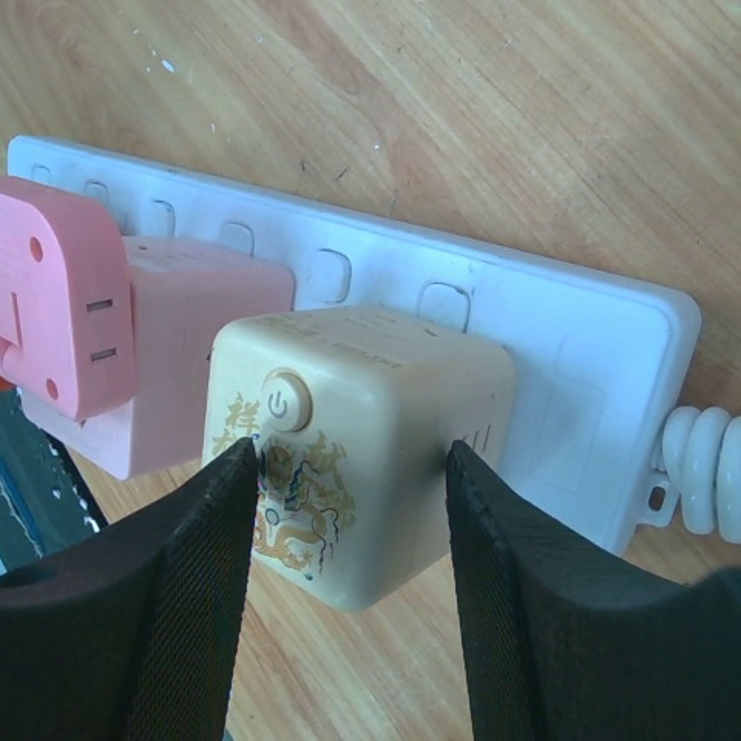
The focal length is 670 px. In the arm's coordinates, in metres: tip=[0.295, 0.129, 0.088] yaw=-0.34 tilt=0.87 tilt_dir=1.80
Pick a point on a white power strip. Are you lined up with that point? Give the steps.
White power strip: pixel (567, 355)
Where the gripper would land if it went straight down: (355, 453)
Error right in the picture ≈ 0.033 m
Error up in the picture ≈ 0.019 m
Picture right, in the arm's axes = (cos(yaw), sin(yaw)) = (cos(-0.34), sin(-0.34)) = (0.943, -0.333)
Picture up, in the arm's axes = (-sin(yaw), cos(yaw)) = (0.333, 0.943)
Move = error right × picture right + error up × picture up = 0.033 × (0.943, -0.333) + 0.019 × (0.333, 0.943) = (0.037, 0.007) m
Goal = tip + move = (0.295, 0.129) + (0.037, 0.007) = (0.332, 0.136) m
Distance to move = √(0.037² + 0.007²) = 0.038 m
Lined up (within 0.02 m)? 0.038 ≥ 0.02, so no
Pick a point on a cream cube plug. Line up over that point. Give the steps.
Cream cube plug: pixel (382, 417)
Where the gripper would land if it went straight down: (355, 453)
Error right in the picture ≈ 0.015 m
Error up in the picture ≈ 0.013 m
Picture right, in the arm's axes = (cos(yaw), sin(yaw)) = (cos(-0.34), sin(-0.34)) = (0.943, -0.333)
Picture up, in the arm's axes = (-sin(yaw), cos(yaw)) = (0.333, 0.943)
Move = error right × picture right + error up × picture up = 0.015 × (0.943, -0.333) + 0.013 × (0.333, 0.943) = (0.018, 0.007) m
Goal = tip + move = (0.295, 0.129) + (0.018, 0.007) = (0.313, 0.136) m
Distance to move = √(0.018² + 0.007²) = 0.019 m
Lined up to begin with (within 0.02 m)? 0.019 < 0.02, so yes
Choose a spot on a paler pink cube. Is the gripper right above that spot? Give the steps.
Paler pink cube: pixel (196, 309)
Where the gripper would land if it went straight down: (355, 453)
Error right in the picture ≈ -0.059 m
Error up in the picture ≈ 0.029 m
Picture right, in the arm's axes = (cos(yaw), sin(yaw)) = (cos(-0.34), sin(-0.34)) = (0.943, -0.333)
Picture up, in the arm's axes = (-sin(yaw), cos(yaw)) = (0.333, 0.943)
Move = error right × picture right + error up × picture up = -0.059 × (0.943, -0.333) + 0.029 × (0.333, 0.943) = (-0.046, 0.047) m
Goal = tip + move = (0.295, 0.129) + (-0.046, 0.047) = (0.249, 0.176) m
Distance to move = √((-0.046)² + 0.047²) = 0.066 m
Lined up (within 0.02 m)? 0.066 ≥ 0.02, so no
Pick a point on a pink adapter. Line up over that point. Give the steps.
Pink adapter: pixel (34, 294)
Where the gripper would land if it went straight down: (355, 453)
Error right in the picture ≈ -0.073 m
Error up in the picture ≈ 0.035 m
Picture right, in the arm's axes = (cos(yaw), sin(yaw)) = (cos(-0.34), sin(-0.34)) = (0.943, -0.333)
Picture up, in the arm's axes = (-sin(yaw), cos(yaw)) = (0.333, 0.943)
Move = error right × picture right + error up × picture up = -0.073 × (0.943, -0.333) + 0.035 × (0.333, 0.943) = (-0.057, 0.057) m
Goal = tip + move = (0.295, 0.129) + (-0.057, 0.057) = (0.238, 0.186) m
Distance to move = √((-0.057)² + 0.057²) = 0.081 m
Lined up to begin with (within 0.02 m)? 0.081 ≥ 0.02, so no
